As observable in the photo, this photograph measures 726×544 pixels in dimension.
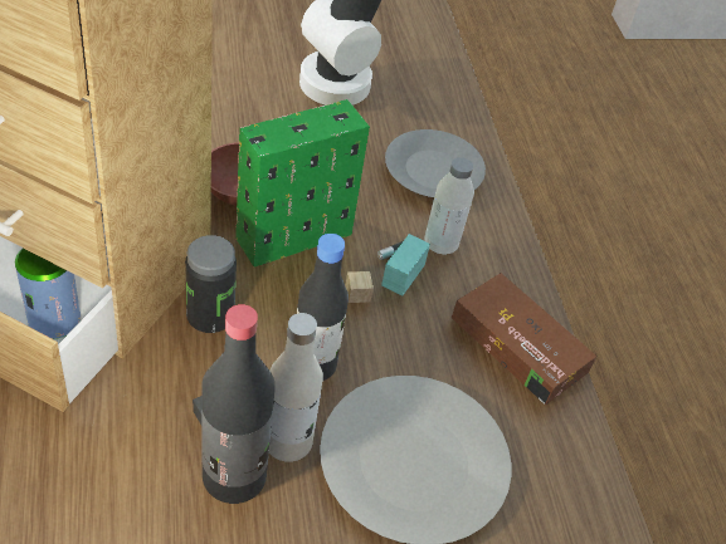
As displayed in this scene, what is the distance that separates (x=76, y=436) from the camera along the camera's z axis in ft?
3.741

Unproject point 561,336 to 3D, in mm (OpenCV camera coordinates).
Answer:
(266, 86, 1286)

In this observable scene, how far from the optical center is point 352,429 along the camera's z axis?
1.184m

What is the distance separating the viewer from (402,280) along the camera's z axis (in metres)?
1.330

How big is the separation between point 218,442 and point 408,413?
0.291m

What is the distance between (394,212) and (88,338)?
20.59 inches

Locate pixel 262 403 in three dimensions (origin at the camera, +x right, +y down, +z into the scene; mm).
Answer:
(-103, 135, 977)

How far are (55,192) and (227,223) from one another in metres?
0.400

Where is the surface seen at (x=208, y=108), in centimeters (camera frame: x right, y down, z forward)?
(-18.4, -19.5, 114.0)

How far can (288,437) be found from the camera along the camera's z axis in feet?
3.652

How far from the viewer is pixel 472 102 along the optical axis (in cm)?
166.2

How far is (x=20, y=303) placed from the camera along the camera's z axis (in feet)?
4.098

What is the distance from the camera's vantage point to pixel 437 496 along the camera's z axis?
1.143m

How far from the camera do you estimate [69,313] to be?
1.197 metres

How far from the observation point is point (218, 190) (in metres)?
1.381

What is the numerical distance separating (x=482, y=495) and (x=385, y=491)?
115 millimetres
